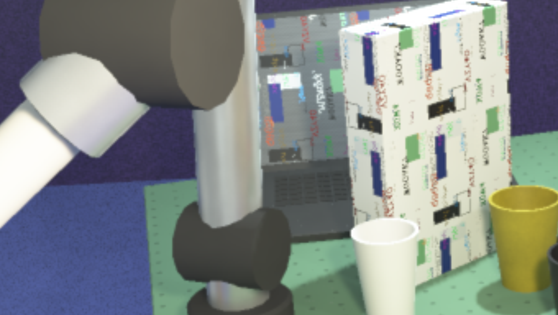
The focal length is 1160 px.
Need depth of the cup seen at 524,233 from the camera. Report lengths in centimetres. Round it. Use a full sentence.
The camera is separated from the cup seen at 524,233 by 115 centimeters.
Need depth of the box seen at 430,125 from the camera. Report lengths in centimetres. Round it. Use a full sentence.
The camera is separated from the box seen at 430,125 by 119 centimeters.
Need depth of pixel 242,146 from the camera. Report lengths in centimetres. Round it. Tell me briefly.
The camera is separated from pixel 242,146 by 110 centimeters.
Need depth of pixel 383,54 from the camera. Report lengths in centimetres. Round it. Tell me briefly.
The camera is separated from pixel 383,54 by 113 centimeters.
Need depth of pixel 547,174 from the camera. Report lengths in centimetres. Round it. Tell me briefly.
The camera is separated from pixel 547,174 by 151 centimeters.
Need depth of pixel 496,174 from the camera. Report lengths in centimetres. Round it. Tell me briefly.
The camera is separated from pixel 496,174 by 127 centimeters.
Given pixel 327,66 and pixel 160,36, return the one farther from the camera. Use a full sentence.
Of the pair pixel 327,66 and pixel 160,36, the one farther out is pixel 327,66.
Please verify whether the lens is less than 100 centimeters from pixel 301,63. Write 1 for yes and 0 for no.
0
